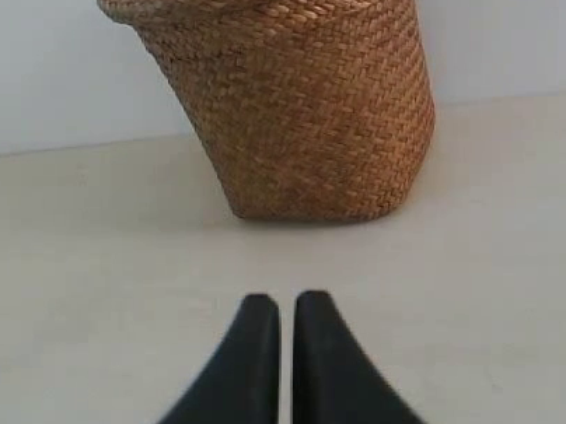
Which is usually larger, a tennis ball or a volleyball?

A volleyball

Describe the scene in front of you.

A brown woven basket sits on a pale, plain surface, with its top cut off by the edge of the view. Behind it is a light-coloured wall or backdrop. The two dark fingers of my gripper reach in from the bottom, with nothing else on the surface.

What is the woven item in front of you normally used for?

Storing or carrying things

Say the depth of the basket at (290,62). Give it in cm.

47.9

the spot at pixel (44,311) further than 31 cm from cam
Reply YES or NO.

YES.

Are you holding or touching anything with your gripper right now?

No, my gripper isn't holding or touching anything.

